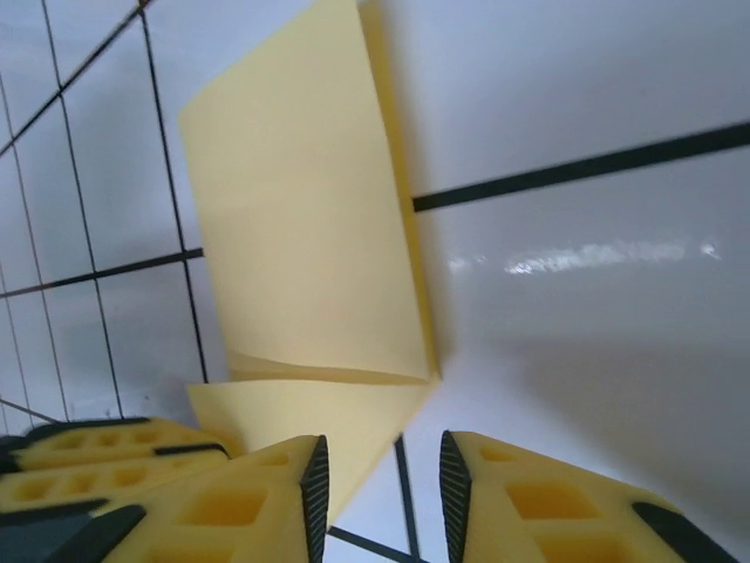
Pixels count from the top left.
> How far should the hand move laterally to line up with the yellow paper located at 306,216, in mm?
left by 23 mm
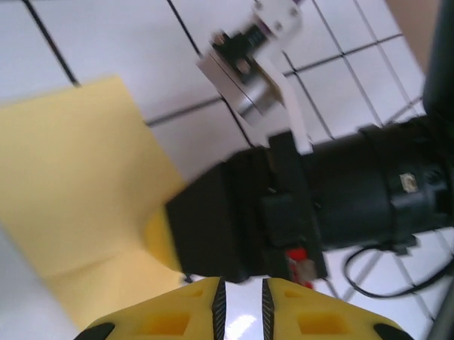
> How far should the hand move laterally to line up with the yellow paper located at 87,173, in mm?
left by 91 mm
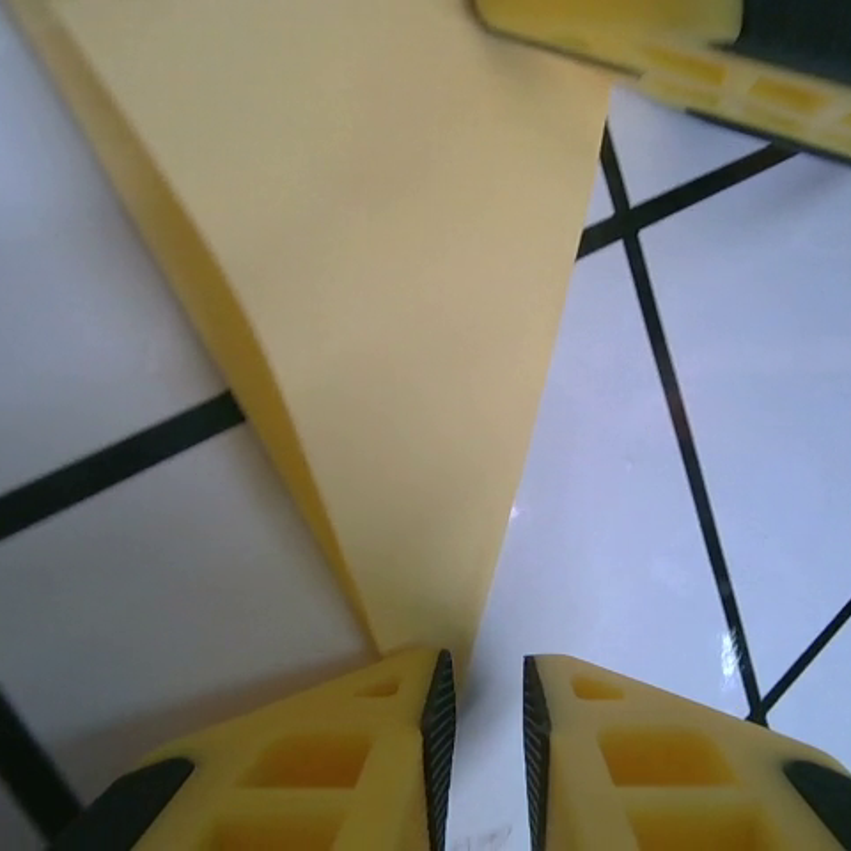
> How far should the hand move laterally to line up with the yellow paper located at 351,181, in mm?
left by 16 mm
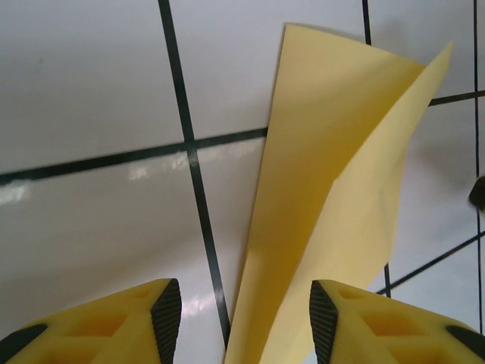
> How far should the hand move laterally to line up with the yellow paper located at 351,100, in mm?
right by 51 mm
